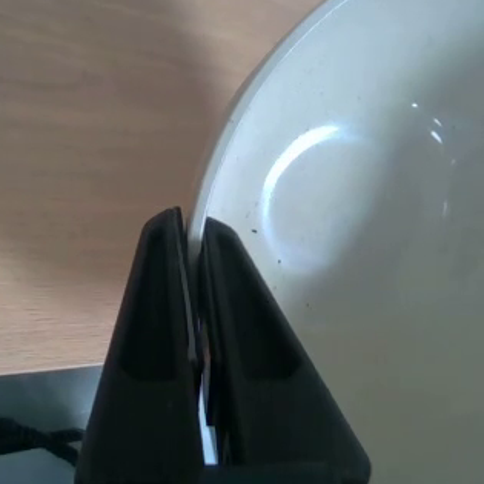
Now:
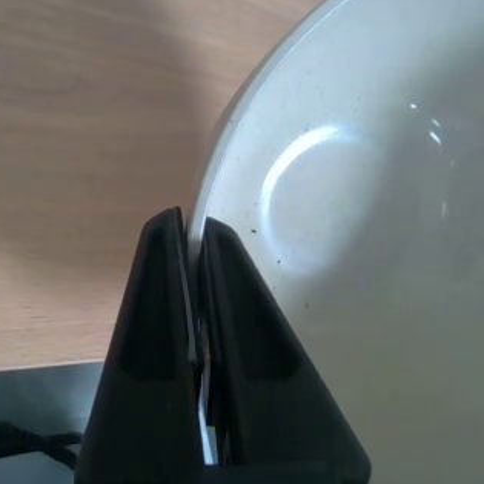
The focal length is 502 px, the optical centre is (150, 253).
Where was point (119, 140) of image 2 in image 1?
[125, 137]
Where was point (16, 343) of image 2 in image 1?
[20, 346]
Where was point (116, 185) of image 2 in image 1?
[122, 183]
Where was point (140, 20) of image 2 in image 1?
[148, 14]
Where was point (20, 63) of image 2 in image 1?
[25, 57]
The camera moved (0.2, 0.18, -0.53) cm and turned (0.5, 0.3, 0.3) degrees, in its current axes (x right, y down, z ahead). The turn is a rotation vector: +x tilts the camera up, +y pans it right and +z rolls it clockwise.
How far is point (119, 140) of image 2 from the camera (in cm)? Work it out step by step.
Same point in image 1: (125, 137)
Lens distortion: small
Corrected for the turn = (125, 137) rotated by (-0.5, -0.3, -0.3) degrees = (122, 142)
Shift in x = 122 - 119 = 3 px, too small to triangulate
Estimated depth ≈ 21.0 cm
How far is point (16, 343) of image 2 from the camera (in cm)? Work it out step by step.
Same point in image 1: (20, 346)
Lens distortion: small
Corrected for the turn = (20, 346) rotated by (-0.5, -0.3, -0.3) degrees = (17, 351)
Shift in y = 351 - 343 = 8 px, too small to triangulate
Estimated depth ≈ 17.4 cm
